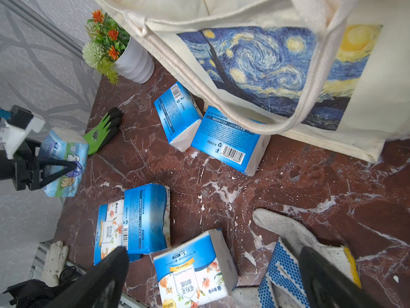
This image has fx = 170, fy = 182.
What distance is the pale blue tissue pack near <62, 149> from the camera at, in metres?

Around 0.414m.

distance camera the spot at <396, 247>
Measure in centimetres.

Around 23.3cm.

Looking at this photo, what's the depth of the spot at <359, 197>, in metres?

Around 0.266m.

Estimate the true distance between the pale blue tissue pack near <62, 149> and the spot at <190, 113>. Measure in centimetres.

Around 30.5cm.

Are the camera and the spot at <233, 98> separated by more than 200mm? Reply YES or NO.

YES.

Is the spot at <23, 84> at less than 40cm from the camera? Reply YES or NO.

NO.

